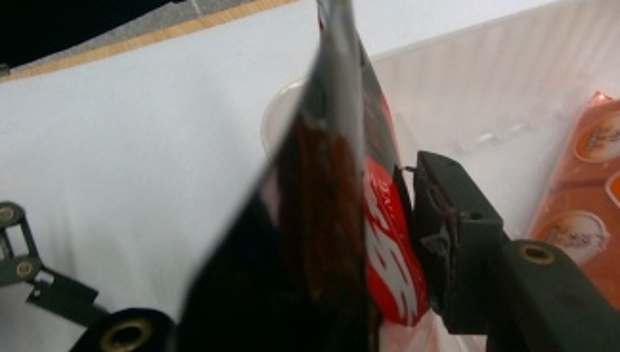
bin (x, y) - (550, 58)
